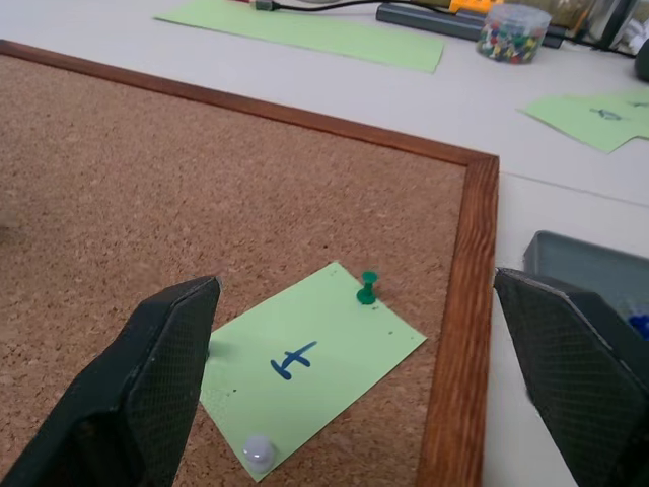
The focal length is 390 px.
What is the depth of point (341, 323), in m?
0.147
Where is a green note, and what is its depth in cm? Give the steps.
Position in the image: (361, 340)
Edges: (216, 423), (359, 303)
Size in pixels = sqrt((359 - 216)^2 + (423 - 303)^2) = 187 px
Real size ≈ 6.6 cm
Depth = focal length * real size / size in pixels = 390 * 6.6 / 187 = 13.8 cm
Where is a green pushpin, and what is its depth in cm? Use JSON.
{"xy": [366, 296], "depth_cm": 15.5}
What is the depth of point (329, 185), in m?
0.206
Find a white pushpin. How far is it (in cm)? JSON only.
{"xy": [258, 448], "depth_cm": 11.2}
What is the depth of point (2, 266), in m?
0.153
